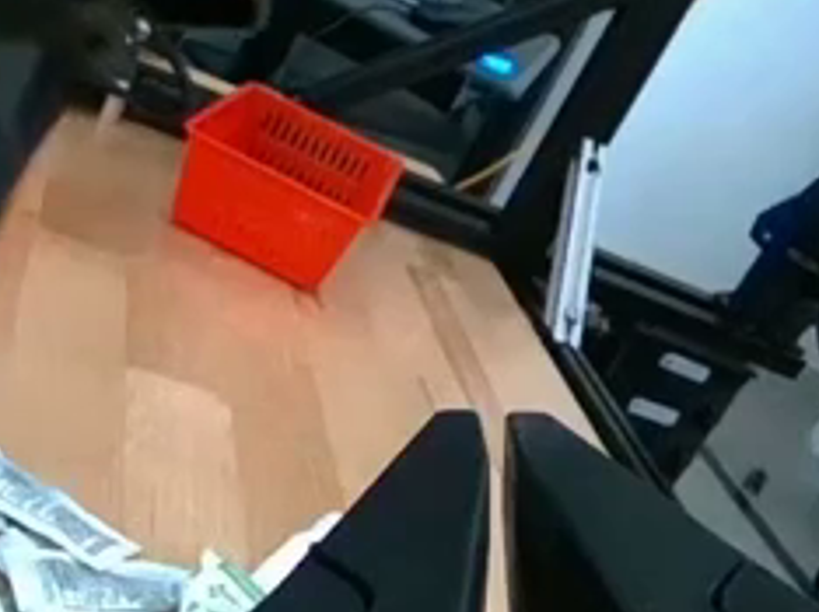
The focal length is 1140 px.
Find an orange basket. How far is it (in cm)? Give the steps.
Pixel: (253, 180)
Edges: (192, 141), (361, 225)
Size in the image = √((361 − 192)² + (225 − 141)²) = 189 px
Physical size ≈ 10.1 cm
Depth = focal length × physical size / size in the image = 1140 × 10.1 / 189 = 60.9 cm
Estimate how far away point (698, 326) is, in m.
0.99
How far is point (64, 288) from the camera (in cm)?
51.2
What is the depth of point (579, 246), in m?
0.78
